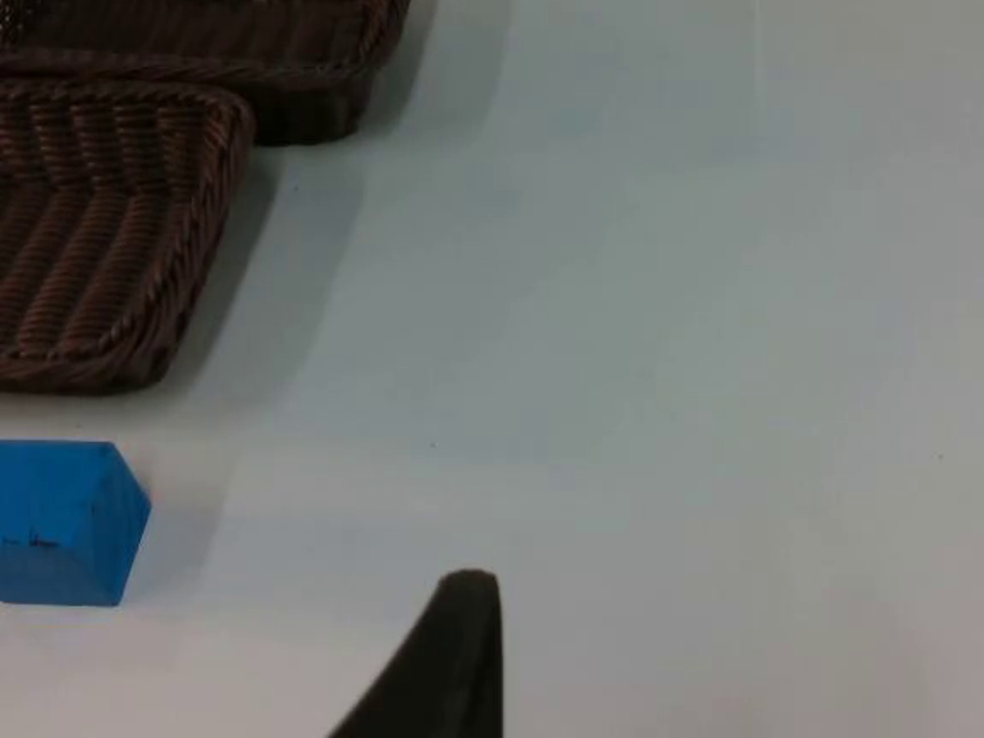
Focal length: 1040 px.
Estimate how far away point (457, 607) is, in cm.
10.5
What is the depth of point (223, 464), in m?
0.474
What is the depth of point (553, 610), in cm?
42.2
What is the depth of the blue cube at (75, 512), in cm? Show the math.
True size ≈ 6.6 cm
Endpoints: (75, 442), (75, 605)
Size in pixels = 605 - 442 = 163 px
Depth = focal length · true size / size in pixels = 1040 · 6.6 / 163 = 42.1 cm
